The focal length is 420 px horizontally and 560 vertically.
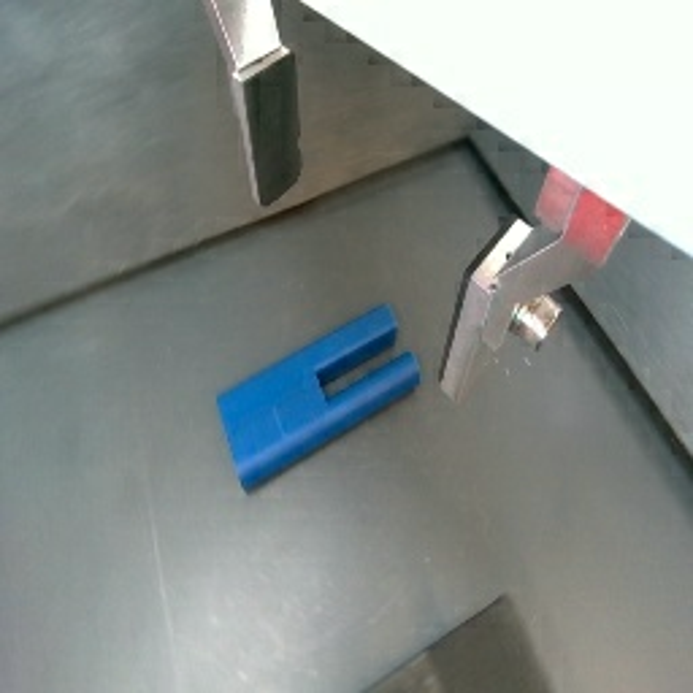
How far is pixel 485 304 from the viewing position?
103 millimetres

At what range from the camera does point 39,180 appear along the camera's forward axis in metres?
0.236

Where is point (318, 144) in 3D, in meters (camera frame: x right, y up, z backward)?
(-0.013, 0.098, -0.273)

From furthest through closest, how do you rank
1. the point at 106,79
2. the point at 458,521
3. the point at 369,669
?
the point at 106,79 → the point at 458,521 → the point at 369,669

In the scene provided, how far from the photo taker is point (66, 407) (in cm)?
23.0

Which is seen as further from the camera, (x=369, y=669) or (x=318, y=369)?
(x=318, y=369)

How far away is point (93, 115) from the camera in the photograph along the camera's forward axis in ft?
0.778

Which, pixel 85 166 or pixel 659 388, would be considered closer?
pixel 659 388

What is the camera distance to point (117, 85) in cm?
23.7

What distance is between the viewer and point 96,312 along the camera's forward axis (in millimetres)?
255

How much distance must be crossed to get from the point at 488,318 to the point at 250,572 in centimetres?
14.6

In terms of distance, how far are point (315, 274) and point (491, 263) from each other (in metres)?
0.169

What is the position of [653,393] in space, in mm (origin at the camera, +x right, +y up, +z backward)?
(162, -18, -215)

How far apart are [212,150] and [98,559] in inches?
7.06

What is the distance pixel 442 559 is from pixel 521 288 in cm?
13.0

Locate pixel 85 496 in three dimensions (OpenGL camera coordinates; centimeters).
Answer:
(-12.7, -5.6, -21.0)

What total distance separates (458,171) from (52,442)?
0.282 m

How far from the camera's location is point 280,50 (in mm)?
128

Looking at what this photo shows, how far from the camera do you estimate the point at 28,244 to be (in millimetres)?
241

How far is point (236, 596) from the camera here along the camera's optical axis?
0.191 meters

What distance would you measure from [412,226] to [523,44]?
222mm

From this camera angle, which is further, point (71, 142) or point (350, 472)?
point (71, 142)

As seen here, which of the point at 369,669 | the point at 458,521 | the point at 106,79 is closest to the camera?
the point at 369,669
